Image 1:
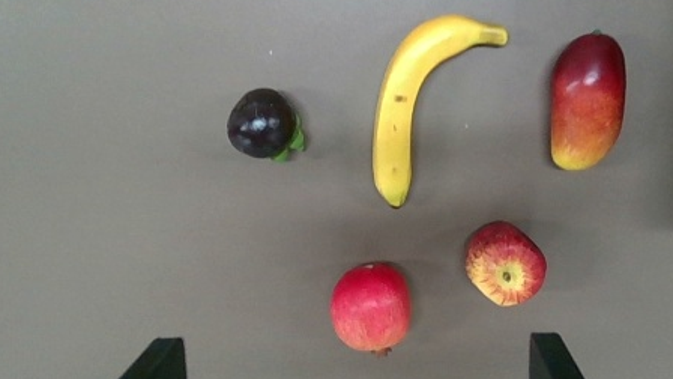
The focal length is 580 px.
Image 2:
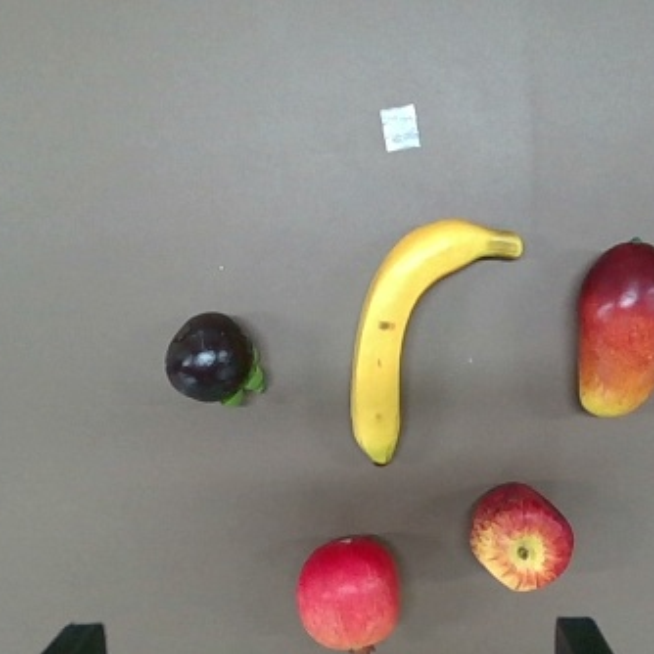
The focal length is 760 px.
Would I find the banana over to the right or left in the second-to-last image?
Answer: Right
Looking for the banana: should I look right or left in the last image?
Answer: Right
